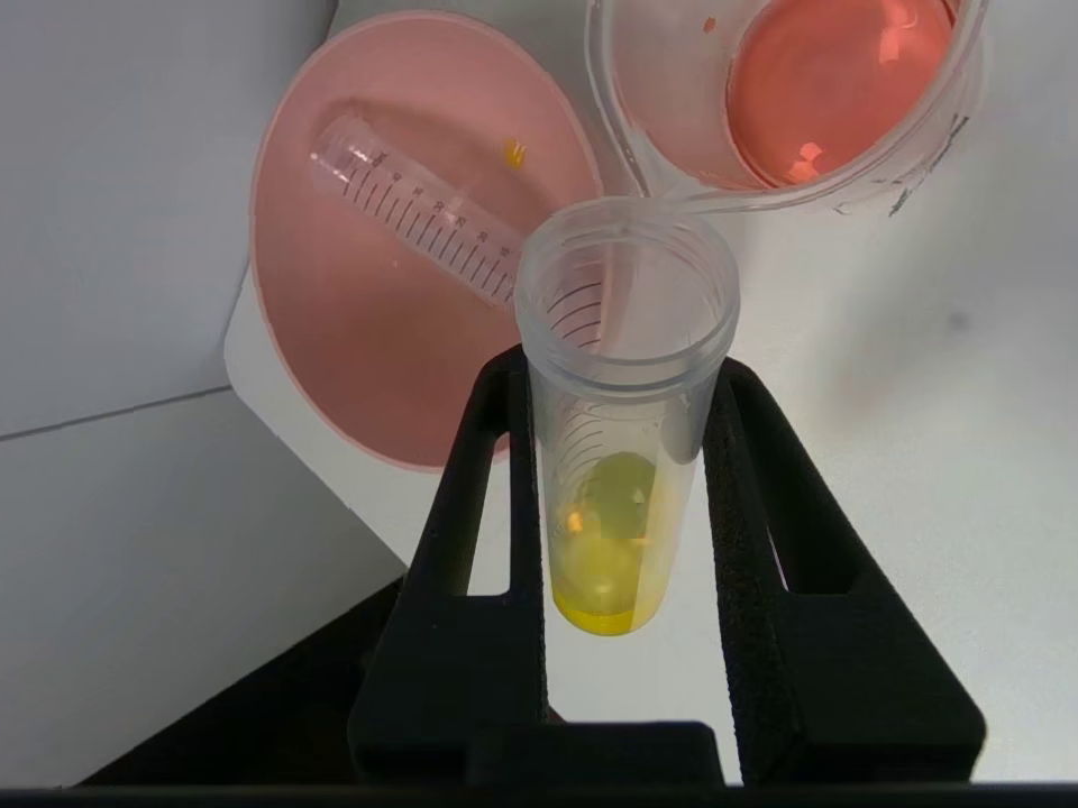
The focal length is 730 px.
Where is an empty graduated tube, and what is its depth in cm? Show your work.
Position in the image: (418, 219)
Edges: (401, 241), (444, 181)
Apparent size = √((444 − 401)² + (241 − 181)²) = 74 px
Physical size ≈ 2.7 cm
Distance from the camera = focal length × physical size ÷ apparent size = 730 × 2.7 ÷ 74 = 26.6 cm
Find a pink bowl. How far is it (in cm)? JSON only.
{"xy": [340, 336], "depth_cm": 29.2}
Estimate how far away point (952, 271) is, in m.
0.231
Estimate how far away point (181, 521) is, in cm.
48.8
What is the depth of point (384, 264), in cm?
30.6
